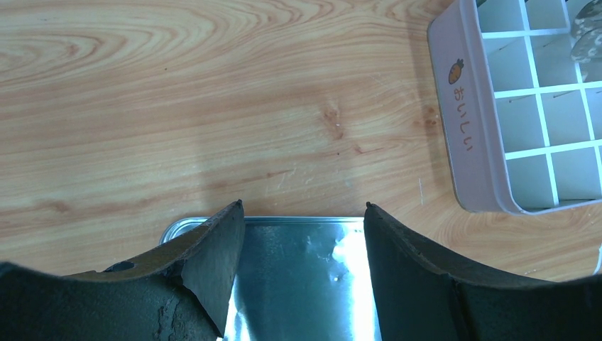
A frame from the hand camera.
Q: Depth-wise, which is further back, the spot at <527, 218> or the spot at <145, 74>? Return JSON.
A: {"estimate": "spot at <527, 218>"}
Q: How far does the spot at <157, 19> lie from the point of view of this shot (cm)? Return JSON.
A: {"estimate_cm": 23.3}
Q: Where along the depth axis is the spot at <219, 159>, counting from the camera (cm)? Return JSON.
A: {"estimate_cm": 23.4}
